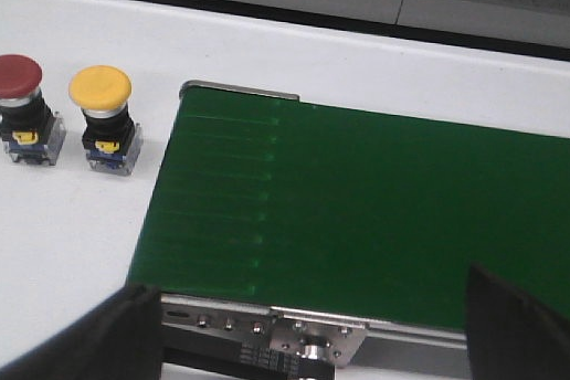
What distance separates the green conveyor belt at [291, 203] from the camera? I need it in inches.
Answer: 12.7in.
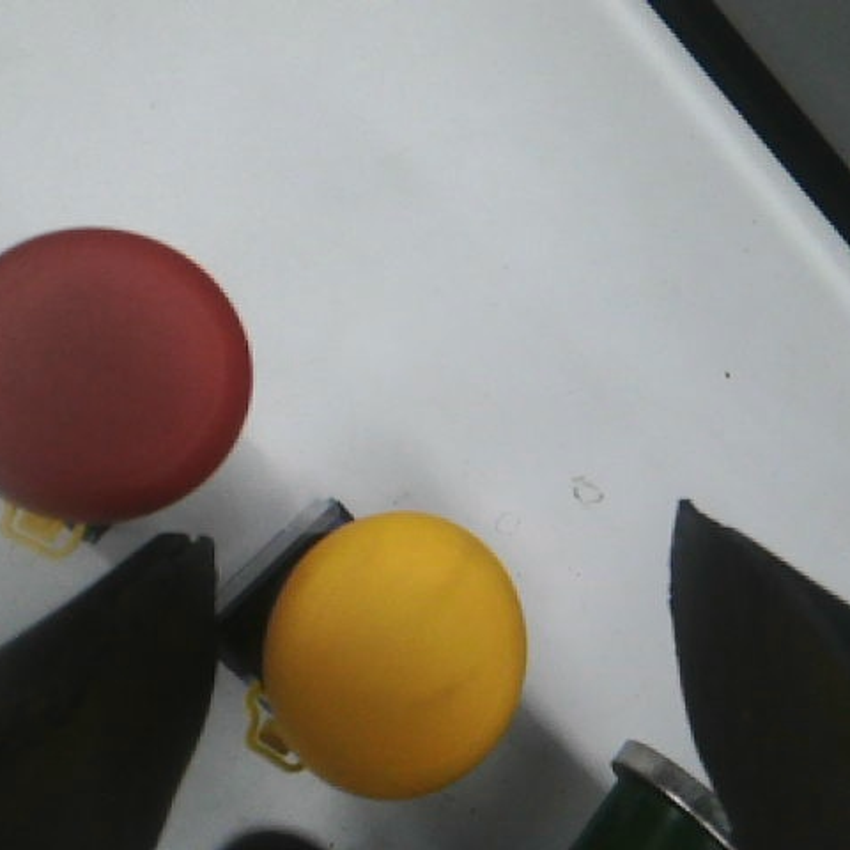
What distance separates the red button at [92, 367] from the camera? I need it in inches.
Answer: 4.4in.
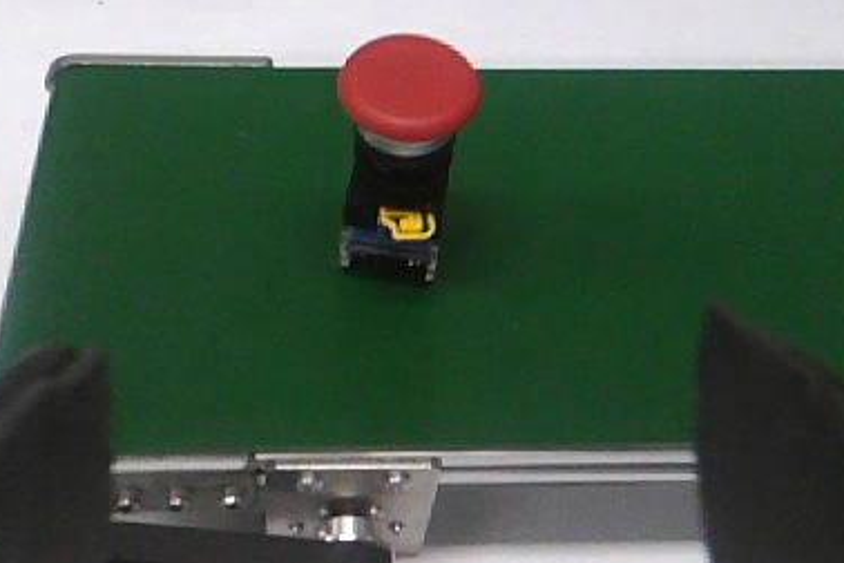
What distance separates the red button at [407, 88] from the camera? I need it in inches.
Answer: 11.4in.
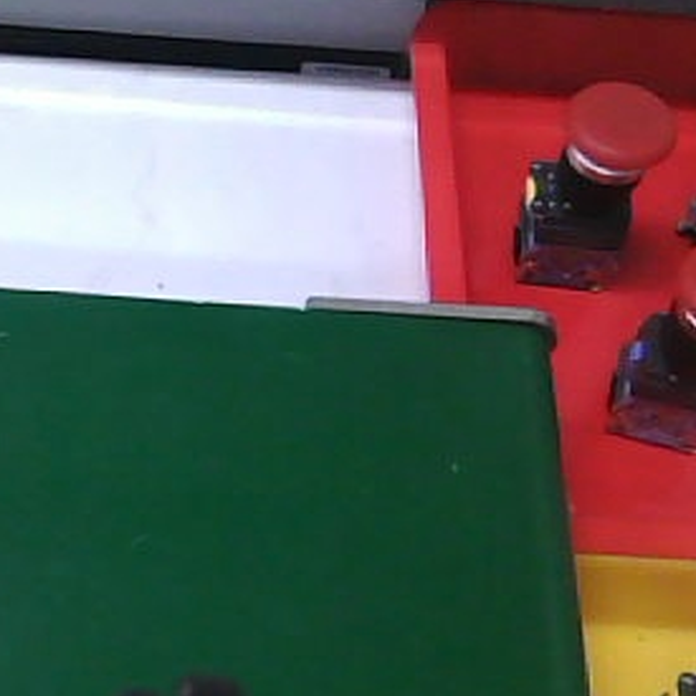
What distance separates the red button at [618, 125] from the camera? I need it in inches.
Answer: 16.6in.
